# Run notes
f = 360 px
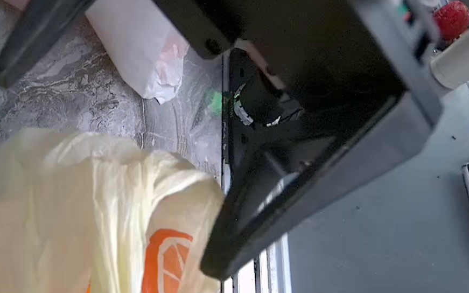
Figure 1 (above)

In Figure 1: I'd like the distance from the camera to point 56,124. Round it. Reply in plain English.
In camera coordinates, point 56,124 has a depth of 38 cm.
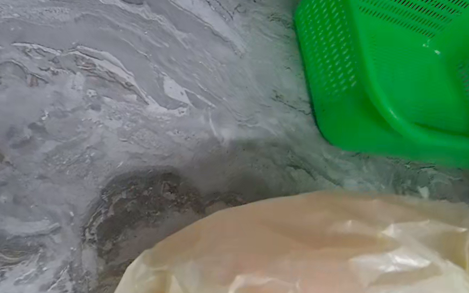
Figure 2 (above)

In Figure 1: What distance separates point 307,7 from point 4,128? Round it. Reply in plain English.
Between point 307,7 and point 4,128, the distance is 35 cm.
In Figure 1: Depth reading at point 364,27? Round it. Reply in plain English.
The z-distance from the camera to point 364,27 is 12 cm.
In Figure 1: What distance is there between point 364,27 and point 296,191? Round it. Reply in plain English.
Point 364,27 and point 296,191 sit about 5 cm from each other.
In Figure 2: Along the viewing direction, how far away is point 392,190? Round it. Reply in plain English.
Point 392,190 is at a depth of 50 cm.
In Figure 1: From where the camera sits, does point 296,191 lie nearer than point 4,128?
yes
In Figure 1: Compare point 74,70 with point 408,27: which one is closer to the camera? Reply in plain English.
Of point 74,70 and point 408,27, the camera is closer to point 408,27.
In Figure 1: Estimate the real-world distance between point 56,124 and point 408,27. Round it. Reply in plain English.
distance from point 56,124 to point 408,27 is roughly 35 cm
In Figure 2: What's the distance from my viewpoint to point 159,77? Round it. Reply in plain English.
The range from the camera to point 159,77 is 37 cm.
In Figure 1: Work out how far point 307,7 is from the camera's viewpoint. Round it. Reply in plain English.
The estimated depth of point 307,7 from the camera is 13 cm.
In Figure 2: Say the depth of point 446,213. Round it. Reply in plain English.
Seen from the camera, point 446,213 lies at a depth of 22 cm.
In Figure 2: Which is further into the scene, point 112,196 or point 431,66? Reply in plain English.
Between point 431,66 and point 112,196, the one that lies farther from the camera is point 431,66.
